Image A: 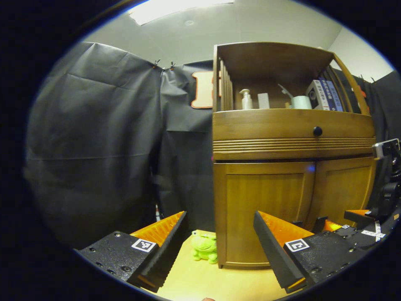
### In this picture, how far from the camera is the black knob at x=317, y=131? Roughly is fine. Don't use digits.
Twenty-two centimetres

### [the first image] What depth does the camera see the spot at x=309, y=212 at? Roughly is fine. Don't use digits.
Twenty-three centimetres

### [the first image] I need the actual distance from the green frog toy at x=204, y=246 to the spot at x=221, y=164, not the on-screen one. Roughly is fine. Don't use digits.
Forty-two centimetres

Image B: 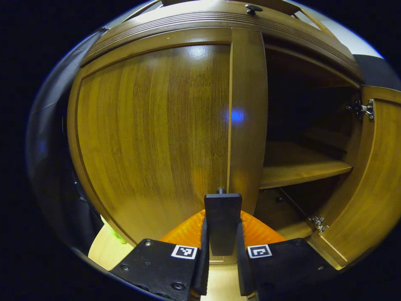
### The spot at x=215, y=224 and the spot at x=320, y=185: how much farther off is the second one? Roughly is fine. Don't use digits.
Fifteen centimetres

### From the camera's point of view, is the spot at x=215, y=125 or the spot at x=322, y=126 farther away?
The spot at x=322, y=126

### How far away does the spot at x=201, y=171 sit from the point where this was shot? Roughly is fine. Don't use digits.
Thirteen centimetres

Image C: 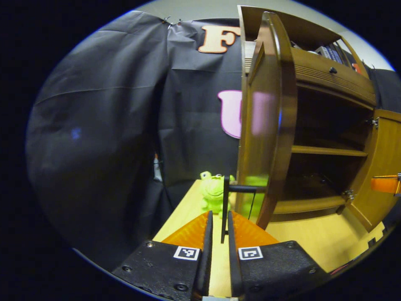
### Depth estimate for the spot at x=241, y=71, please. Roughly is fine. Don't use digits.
Sixty centimetres

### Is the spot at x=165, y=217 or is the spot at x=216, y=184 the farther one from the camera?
The spot at x=165, y=217

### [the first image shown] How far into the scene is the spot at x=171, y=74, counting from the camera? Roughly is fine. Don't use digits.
Eighty-three centimetres

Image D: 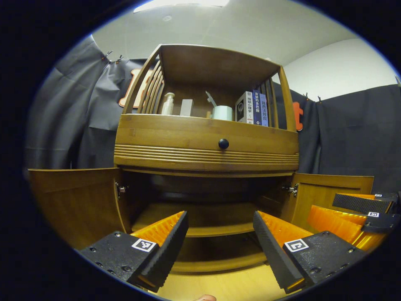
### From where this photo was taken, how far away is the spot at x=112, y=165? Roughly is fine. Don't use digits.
Fifty-eight centimetres

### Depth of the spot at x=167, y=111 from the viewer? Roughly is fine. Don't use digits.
Fifty-five centimetres

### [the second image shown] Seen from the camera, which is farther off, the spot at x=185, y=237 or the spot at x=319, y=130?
The spot at x=319, y=130

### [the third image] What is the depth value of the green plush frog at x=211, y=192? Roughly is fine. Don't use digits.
Forty-seven centimetres

